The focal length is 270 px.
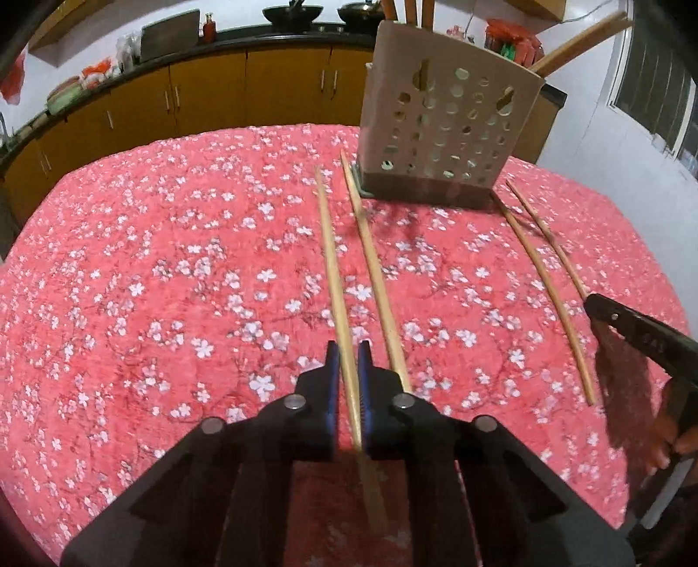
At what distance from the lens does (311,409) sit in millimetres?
76

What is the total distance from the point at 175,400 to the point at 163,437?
21 mm

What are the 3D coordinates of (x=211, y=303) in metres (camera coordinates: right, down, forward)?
(-0.078, 0.011, 0.139)

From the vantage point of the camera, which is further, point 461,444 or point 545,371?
point 545,371

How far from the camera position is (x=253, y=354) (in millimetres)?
125

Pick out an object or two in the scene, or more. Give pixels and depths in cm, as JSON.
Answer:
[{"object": "perforated beige utensil holder", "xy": [441, 131], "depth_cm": 16.8}]

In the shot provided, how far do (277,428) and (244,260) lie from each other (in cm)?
11.9

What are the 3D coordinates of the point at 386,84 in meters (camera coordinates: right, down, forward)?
(0.025, -0.130, 0.138)

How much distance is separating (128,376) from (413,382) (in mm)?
155

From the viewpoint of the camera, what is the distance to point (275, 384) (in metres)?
0.12

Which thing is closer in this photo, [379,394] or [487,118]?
[379,394]

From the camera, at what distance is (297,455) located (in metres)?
0.06

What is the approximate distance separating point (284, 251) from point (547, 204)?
0.34 metres

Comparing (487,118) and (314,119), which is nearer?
(487,118)

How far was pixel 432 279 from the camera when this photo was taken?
167mm

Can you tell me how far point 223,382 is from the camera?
114mm

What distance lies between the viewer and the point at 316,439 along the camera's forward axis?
0.07 m

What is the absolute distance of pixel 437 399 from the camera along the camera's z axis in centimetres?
12.0
